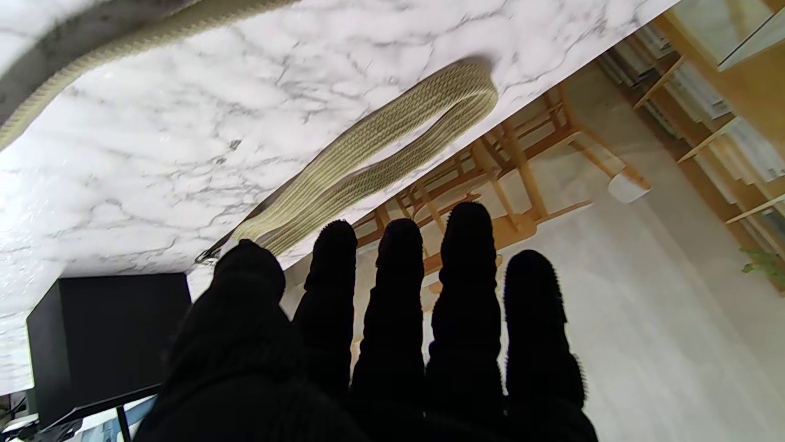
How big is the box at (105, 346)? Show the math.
Real size: about 16.5 cm
Edge pixels: (30, 354), (165, 341)
Apparent size = sqrt((165 - 30)^2 + (354 - 341)^2) = 136 px
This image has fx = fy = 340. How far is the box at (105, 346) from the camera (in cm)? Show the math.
Depth = focal length * real size / apparent size = 340 * 16.5 / 136 = 41.2 cm
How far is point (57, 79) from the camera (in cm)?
18.2
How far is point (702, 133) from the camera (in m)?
0.51
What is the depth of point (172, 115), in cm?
23.4
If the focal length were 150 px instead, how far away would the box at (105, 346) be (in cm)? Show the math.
Depth = focal length * real size / apparent size = 150 * 16.5 / 136 = 18.2 cm
